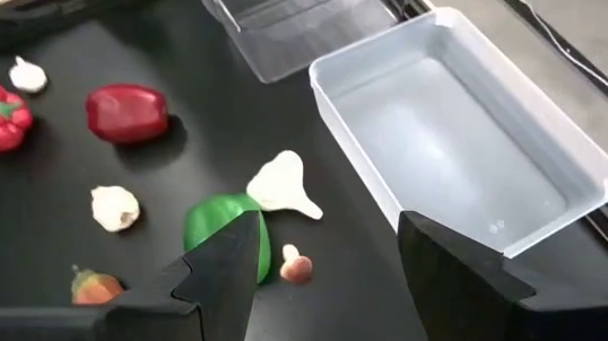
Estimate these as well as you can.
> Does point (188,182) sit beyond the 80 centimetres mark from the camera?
No.
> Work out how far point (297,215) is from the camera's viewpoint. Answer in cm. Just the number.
38.0
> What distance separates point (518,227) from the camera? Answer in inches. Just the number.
14.2
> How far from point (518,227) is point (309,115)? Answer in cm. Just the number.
24.9
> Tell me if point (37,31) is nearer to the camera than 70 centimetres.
Yes.
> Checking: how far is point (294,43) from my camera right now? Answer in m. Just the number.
0.483
